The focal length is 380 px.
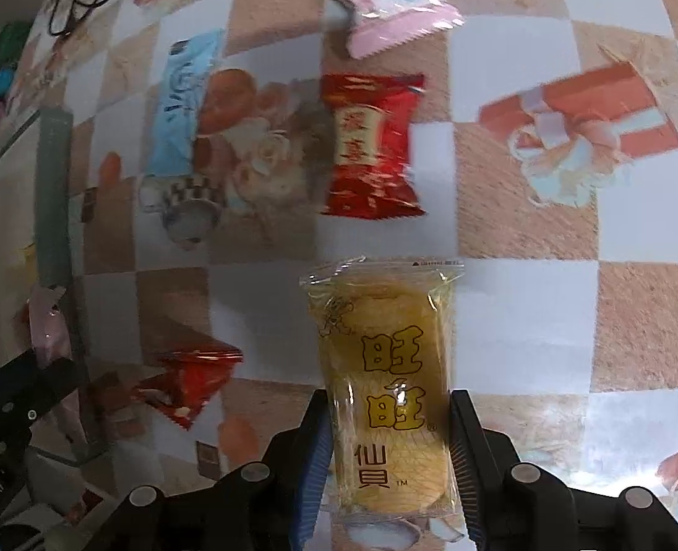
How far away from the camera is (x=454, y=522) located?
16.1cm

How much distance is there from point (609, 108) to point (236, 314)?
0.210m

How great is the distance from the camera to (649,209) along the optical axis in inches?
4.92

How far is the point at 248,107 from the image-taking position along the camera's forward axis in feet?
0.618

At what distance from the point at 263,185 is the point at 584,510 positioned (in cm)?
18.4

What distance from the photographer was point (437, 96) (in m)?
0.155

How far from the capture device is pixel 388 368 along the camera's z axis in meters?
0.103

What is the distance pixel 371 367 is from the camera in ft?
0.340

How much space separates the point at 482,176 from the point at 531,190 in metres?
0.022

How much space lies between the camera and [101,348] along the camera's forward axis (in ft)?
0.802

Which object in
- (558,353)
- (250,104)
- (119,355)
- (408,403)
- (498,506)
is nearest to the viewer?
(498,506)

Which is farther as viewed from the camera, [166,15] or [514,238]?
[166,15]

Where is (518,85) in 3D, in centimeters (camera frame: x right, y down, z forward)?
(7.7, -8.7, 14.2)

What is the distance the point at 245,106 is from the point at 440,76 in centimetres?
10.2

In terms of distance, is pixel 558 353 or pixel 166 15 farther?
pixel 166 15

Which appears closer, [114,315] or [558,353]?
[558,353]

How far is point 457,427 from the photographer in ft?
0.309

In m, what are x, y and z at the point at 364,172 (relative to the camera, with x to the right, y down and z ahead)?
(0.011, -0.046, 0.165)

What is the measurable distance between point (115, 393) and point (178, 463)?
0.073 metres

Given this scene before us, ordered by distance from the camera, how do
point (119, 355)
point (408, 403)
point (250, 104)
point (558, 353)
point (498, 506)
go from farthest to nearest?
1. point (119, 355)
2. point (250, 104)
3. point (558, 353)
4. point (408, 403)
5. point (498, 506)

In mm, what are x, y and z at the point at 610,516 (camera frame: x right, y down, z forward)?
(55, 50, 52)

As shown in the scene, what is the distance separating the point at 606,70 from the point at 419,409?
16.9 centimetres

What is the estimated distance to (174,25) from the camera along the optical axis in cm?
20.7
